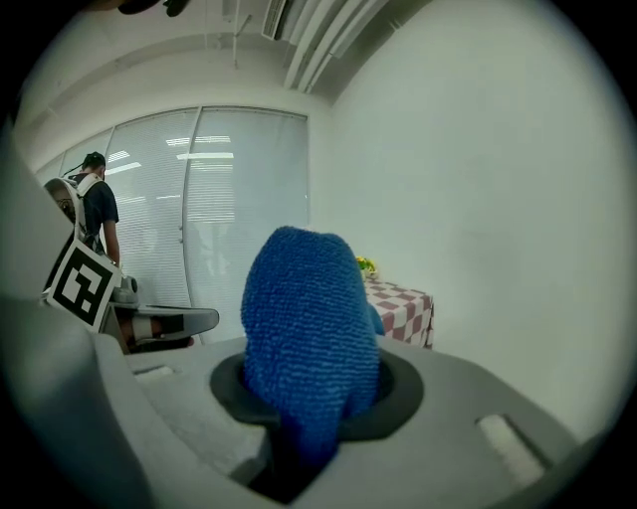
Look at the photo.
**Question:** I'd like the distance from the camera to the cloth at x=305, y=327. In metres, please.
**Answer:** Its depth is about 0.061 metres.

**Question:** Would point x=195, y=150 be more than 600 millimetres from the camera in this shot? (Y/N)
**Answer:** Y

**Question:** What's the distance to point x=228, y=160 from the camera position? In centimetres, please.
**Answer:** I'd say 106.3 centimetres.

